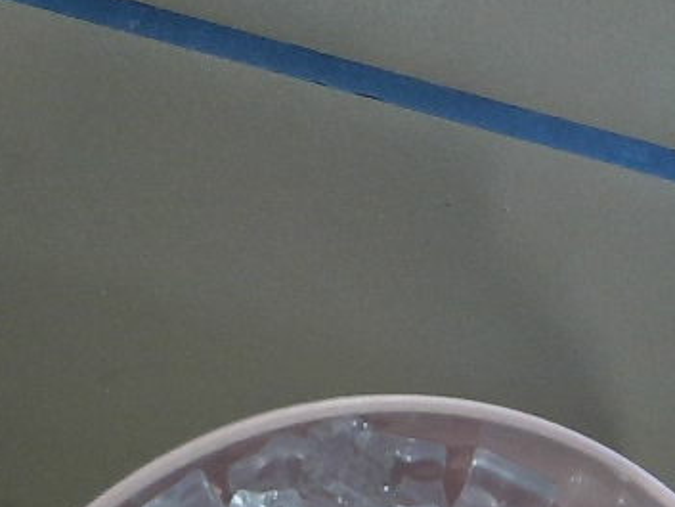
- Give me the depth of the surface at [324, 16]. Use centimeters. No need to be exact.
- about 28cm
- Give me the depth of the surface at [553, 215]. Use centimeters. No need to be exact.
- about 30cm
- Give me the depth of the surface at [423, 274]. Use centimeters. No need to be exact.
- about 29cm
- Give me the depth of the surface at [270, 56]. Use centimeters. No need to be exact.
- about 28cm
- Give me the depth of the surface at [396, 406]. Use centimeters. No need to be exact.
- about 19cm
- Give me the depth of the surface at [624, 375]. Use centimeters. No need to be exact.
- about 30cm
